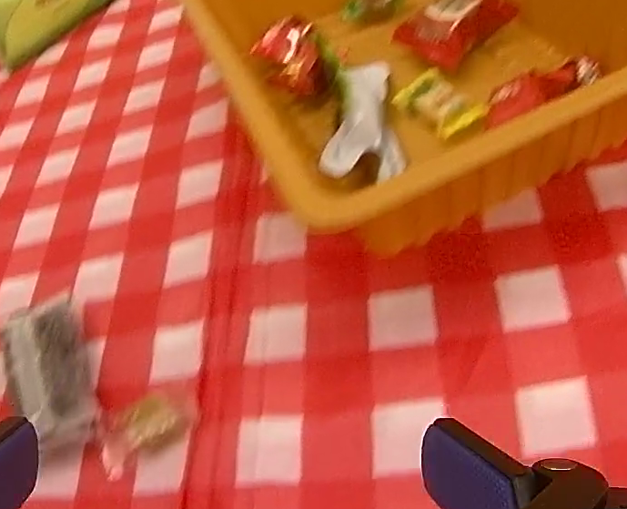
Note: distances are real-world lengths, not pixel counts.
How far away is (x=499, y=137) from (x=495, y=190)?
2.09 inches

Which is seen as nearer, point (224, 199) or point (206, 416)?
point (206, 416)

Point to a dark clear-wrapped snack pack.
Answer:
(51, 372)

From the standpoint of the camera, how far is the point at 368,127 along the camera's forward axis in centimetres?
33.6

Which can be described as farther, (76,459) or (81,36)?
(81,36)

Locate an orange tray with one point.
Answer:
(518, 150)

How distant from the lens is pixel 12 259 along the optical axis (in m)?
0.387

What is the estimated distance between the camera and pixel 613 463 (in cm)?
22.4

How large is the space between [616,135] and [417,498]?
0.196m

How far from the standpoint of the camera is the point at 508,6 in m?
0.381

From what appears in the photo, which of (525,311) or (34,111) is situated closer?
(525,311)

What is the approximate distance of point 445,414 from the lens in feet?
0.837

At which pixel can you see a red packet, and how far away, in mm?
(456, 26), 371 mm

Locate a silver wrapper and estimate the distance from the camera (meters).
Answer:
(360, 131), 0.331 meters

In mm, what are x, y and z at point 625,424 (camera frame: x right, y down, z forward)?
(118, 62, 231)

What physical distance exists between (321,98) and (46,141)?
0.683 feet

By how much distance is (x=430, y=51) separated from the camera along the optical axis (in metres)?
0.381

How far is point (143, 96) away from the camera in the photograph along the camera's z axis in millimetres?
466

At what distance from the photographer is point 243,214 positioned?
35.2 centimetres

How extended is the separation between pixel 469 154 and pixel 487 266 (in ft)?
0.214

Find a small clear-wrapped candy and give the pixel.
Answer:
[151,422]

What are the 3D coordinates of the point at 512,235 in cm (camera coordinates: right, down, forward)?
(9.1, -0.9, 30.3)
